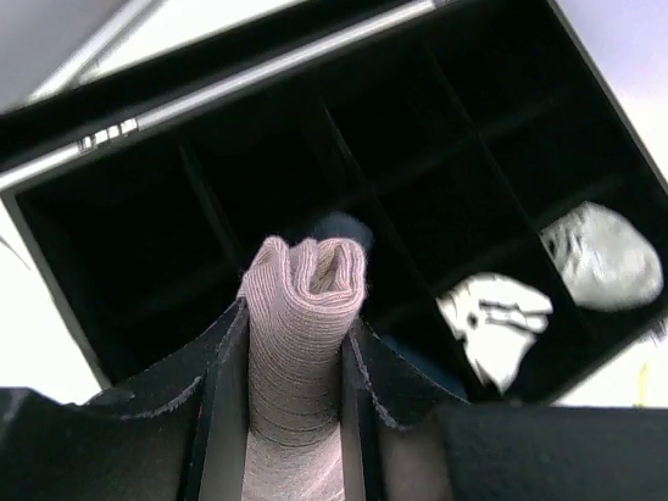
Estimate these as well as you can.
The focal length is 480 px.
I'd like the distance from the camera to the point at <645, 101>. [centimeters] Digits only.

36.5

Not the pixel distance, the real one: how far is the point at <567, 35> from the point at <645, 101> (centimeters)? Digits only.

9.9

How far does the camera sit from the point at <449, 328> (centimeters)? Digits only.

28.9

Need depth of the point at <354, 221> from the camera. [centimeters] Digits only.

29.1

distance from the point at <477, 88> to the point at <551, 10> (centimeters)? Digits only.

6.5

